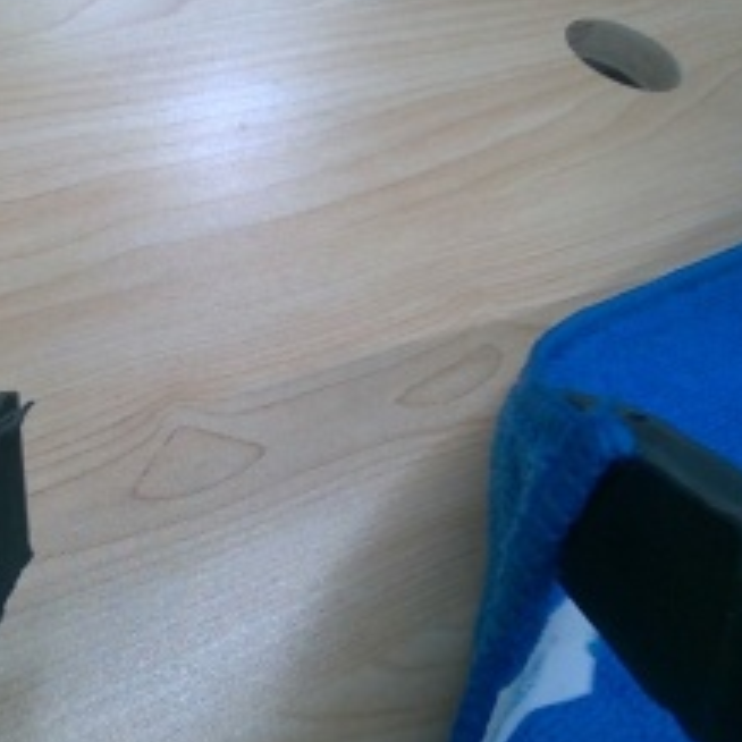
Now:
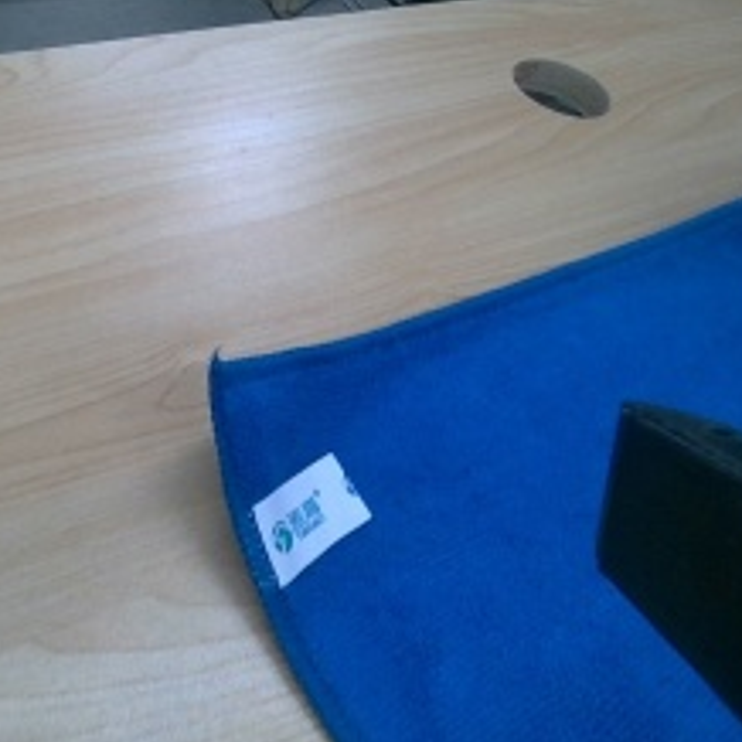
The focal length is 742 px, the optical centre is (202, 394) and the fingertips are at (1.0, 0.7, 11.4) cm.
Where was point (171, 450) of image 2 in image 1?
[153, 564]
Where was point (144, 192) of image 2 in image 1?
[115, 182]
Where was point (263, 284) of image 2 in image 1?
[273, 311]
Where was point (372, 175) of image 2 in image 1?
[406, 161]
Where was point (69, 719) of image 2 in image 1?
out of view
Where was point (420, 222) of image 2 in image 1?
[468, 225]
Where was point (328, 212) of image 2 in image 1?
[353, 211]
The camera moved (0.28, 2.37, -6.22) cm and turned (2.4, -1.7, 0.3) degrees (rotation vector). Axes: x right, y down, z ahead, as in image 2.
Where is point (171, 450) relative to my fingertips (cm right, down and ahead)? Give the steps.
Same point in image 1: (153, 564)
Lens distortion: small
Corrected for the turn = (153, 564) rotated by (-2.4, 1.7, -0.3) degrees = (176, 597)
Disparity in y = 597 − 450 = 147 px
Pixels from centre = 597 − 394 = 203 px
Depth = (focal length × move down − pixels from centre × move ahead) ÷ disparity = (742 × 2.37 − 203 × (-6.22)) ÷ 147 = (1758.54 − (-1262.66)) ÷ 147 = 3021.2 ÷ 147 = 20.6 cm
Right of the camera = (x − centre x) × depth ÷ focal length = (171 − 202) × 20.6 ÷ 742 = -0.9 cm
Down from the camera = (y − centre y) × depth ÷ focal length = (450 − 394) × 20.6 ÷ 742 = 1.6 cm
From the fingertips = (right, down, depth) − fingertips = (-0.9, 1.6, 20.6) − (1.0, 0.7, 11.4) = (-1.9, 0.9, 9.2) cm
Between the fingers? no
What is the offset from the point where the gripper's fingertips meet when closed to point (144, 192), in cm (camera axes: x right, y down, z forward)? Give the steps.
Same point in image 1: (115, 182)
Lens distortion: small
Corrected for the turn = (115, 182) rotated by (-2.4, 1.7, -0.3) degrees = (137, 216)
Disparity in y = 216 − 192 = 24 px
Pixels from centre = 216 − 394 = -178 px
Depth = (focal length × move down − pixels from centre × move ahead) ÷ disparity = (742 × 2.37 − (-178) × (-6.22)) ÷ 24 = (1758.54 − 1107.16) ÷ 24 = 651.38 ÷ 24 = 27.1 cm
Right of the camera = (x − centre x) × depth ÷ focal length = (144 − 202) × 27.1 ÷ 742 = -2.1 cm
Down from the camera = (y − centre y) × depth ÷ focal length = (192 − 394) × 27.1 ÷ 742 = -7.4 cm
From the fingertips = (right, down, depth) − fingertips = (-2.1, -7.4, 27.1) − (1.0, 0.7, 11.4) = (-3.1, -8.1, 15.7) cm
Between the fingers? no
